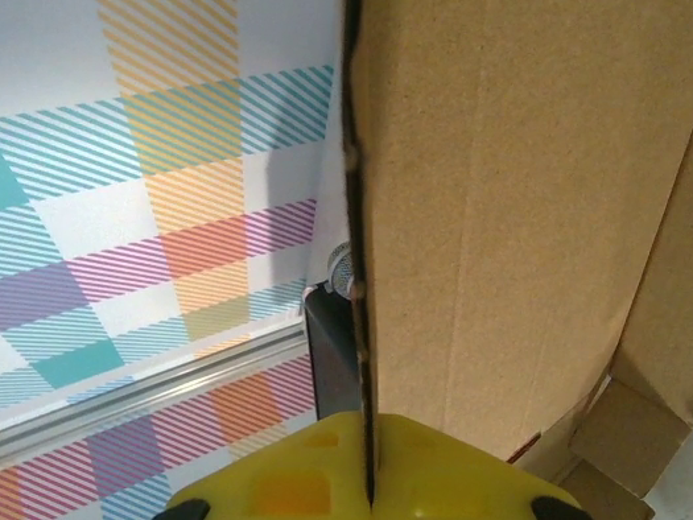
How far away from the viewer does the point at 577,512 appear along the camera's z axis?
0.199 ft

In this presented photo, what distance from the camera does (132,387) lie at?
29.85 inches

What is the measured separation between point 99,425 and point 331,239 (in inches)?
18.14

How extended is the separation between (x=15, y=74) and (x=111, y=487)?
0.583 m

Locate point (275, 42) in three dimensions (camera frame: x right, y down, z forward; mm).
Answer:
(-54, -165, 390)

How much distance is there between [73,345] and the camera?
613 mm

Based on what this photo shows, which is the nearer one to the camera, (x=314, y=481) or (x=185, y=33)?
(x=314, y=481)

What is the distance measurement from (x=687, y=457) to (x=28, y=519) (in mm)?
766

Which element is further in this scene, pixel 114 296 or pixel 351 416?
pixel 114 296

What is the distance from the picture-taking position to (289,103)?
44.5cm

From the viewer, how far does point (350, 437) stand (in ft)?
0.267

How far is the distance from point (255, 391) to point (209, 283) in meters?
0.251

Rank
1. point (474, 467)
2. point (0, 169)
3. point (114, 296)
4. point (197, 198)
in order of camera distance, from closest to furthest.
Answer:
point (474, 467)
point (0, 169)
point (197, 198)
point (114, 296)

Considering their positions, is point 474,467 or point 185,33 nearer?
point 474,467

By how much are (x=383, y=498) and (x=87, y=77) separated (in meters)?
0.372

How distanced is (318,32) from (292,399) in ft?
1.881

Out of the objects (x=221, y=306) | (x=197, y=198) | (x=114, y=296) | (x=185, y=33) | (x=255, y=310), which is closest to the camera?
(x=185, y=33)

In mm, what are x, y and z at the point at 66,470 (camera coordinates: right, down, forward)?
(-380, 286, 716)

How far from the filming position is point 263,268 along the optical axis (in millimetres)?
654

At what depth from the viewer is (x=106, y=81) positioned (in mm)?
360

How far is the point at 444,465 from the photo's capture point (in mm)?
73

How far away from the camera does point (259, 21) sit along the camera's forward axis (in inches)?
14.56

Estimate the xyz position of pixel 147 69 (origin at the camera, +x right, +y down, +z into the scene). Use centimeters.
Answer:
(-14.1, -13.5, 36.4)
